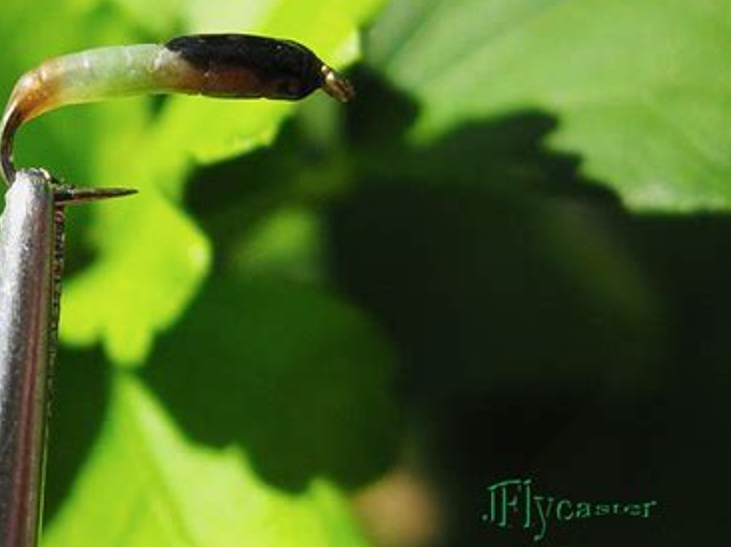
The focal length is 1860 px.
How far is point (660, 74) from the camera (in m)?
0.102
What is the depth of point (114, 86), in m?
0.082
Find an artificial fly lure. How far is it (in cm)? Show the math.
Pixel: (164, 74)
Edges: (8, 106), (328, 66)
Span in pixels = sqrt((328 - 8)**2 + (106 - 66)**2) = 322 px
True span ~ 1.4 cm
Depth = focal length * true span / span in pixels = 1860 * 1.4 / 322 = 8.1 cm
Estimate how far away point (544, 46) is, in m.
0.107
